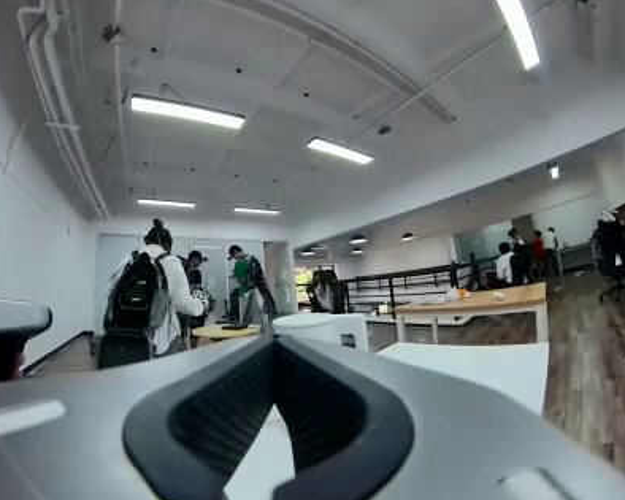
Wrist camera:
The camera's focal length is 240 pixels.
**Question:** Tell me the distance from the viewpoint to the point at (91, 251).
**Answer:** The distance between the lens and the point at (91, 251) is 380.4 centimetres.

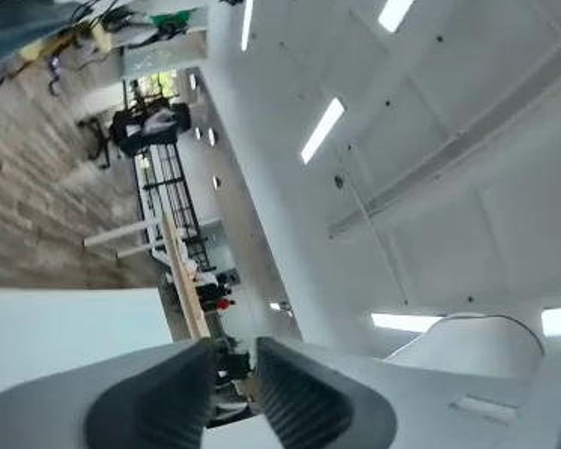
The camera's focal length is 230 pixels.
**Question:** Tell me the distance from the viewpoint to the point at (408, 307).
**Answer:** The distance between the lens and the point at (408, 307) is 290.5 centimetres.

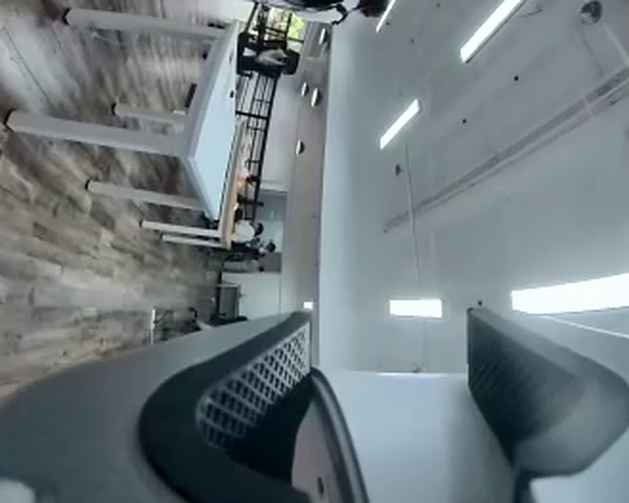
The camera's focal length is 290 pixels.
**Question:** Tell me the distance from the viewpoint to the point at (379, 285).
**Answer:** The distance between the lens and the point at (379, 285) is 495.3 centimetres.

